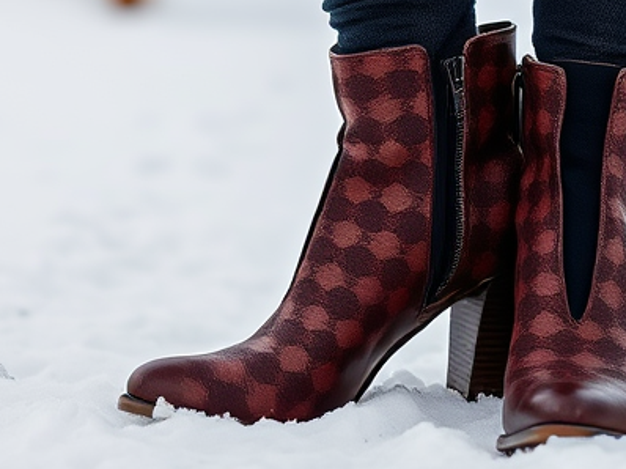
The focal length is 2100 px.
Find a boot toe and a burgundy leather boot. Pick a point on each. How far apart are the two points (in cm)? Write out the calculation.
Boot toe: at (585, 406), depth ≈ 87.9 cm
Burgundy leather boot: at (379, 251), depth ≈ 95.2 cm
Gap in the image plane ≈ 10.7 cm
Depth gap = 95.2 − 87.9 = 7.3 cm
Total distance = √(gap in the image plane² + depth gap²) = √(10.7² + 7.3²) = 13.0 cm
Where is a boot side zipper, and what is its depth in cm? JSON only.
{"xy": [458, 170], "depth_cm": 97.2}
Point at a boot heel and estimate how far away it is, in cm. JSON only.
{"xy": [480, 339], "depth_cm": 100.2}
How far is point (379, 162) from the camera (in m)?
0.956
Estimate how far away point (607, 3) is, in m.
0.956
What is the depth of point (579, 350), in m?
0.925
